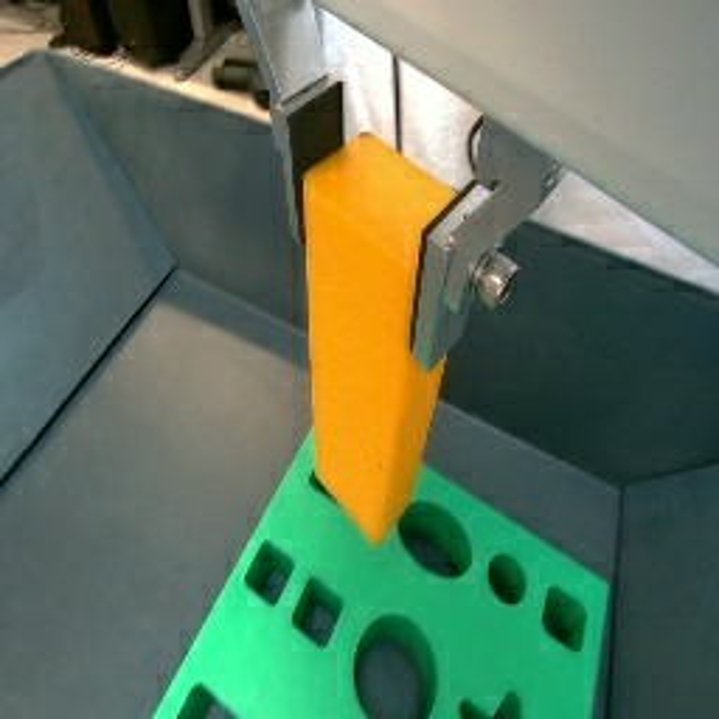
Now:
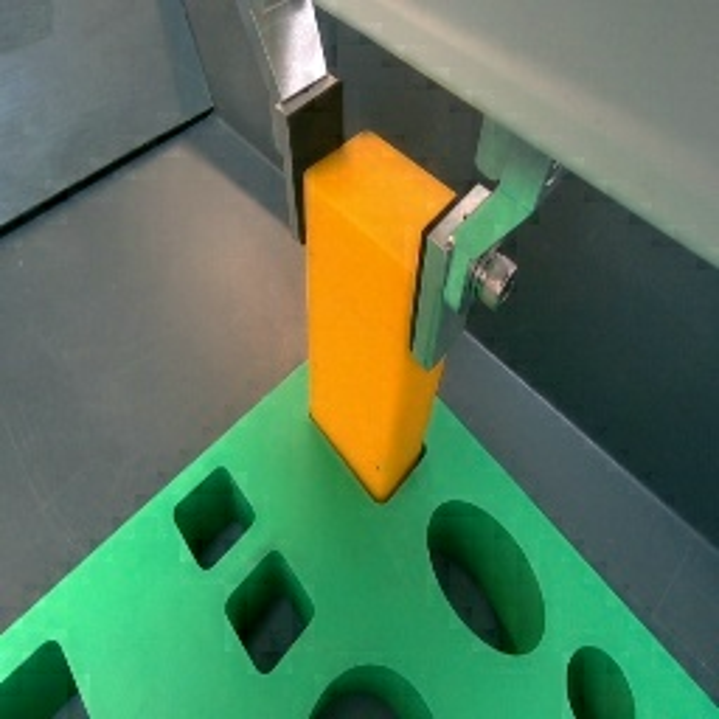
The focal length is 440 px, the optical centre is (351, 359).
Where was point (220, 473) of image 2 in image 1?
[265, 545]
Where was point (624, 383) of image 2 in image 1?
[505, 380]
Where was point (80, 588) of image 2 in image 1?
[202, 647]
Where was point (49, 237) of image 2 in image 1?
[80, 420]
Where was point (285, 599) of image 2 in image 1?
[318, 607]
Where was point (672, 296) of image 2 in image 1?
[517, 322]
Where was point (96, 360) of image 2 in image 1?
[147, 501]
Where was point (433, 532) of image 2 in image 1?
[404, 526]
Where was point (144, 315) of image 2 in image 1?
[171, 454]
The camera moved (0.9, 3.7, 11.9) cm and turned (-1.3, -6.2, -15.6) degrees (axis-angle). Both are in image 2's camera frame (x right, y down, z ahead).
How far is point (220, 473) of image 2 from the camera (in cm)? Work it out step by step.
Match in image 1: (265, 545)
Lens distortion: small, but non-square pixels can throw off triangulation
Depth by eye: about 20.0 cm
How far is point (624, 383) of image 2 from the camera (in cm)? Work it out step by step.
Match in image 1: (505, 380)
Lens distortion: small
With the camera's turn undone = (505, 380) rotated by (1.3, 6.2, 15.6) degrees = (549, 420)
Disparity in x = 549 - 624 = -75 px
Pixels from centre = 549 - 351 = 198 px
Depth = (focal length * move right - pixels from centre * move ahead) / disparity = (440 * 0.9 - 198 * 11.9) / (-75) = (396 - 2356.2) / (-75) = -1960.2 / (-75) = 26.1 cm
